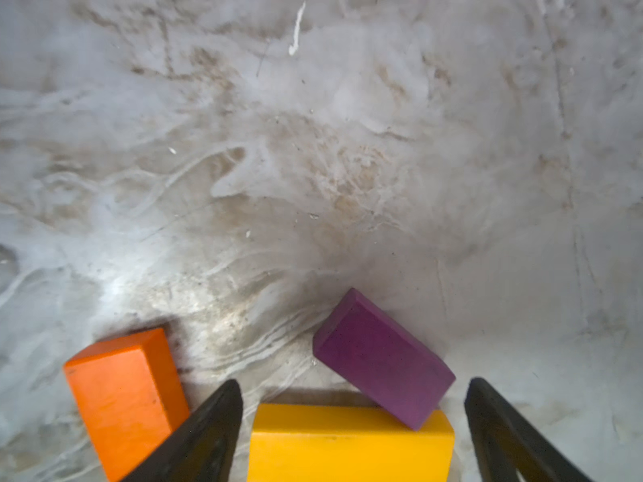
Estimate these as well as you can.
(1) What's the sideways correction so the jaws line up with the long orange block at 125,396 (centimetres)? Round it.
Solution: left by 9 cm
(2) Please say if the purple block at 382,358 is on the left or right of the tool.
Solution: right
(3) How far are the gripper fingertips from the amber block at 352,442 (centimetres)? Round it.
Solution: 4 cm
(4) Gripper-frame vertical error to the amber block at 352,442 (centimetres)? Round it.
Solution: down by 4 cm
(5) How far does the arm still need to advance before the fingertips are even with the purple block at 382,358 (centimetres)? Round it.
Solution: 2 cm
